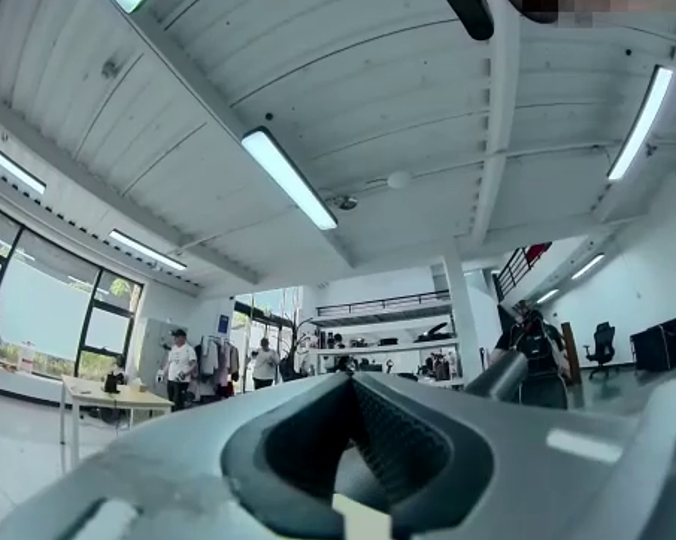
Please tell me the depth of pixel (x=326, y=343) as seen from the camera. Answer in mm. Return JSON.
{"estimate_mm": 2554}
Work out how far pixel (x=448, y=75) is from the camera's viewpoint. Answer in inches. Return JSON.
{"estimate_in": 37.3}
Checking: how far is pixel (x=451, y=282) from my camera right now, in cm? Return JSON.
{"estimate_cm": 236.2}
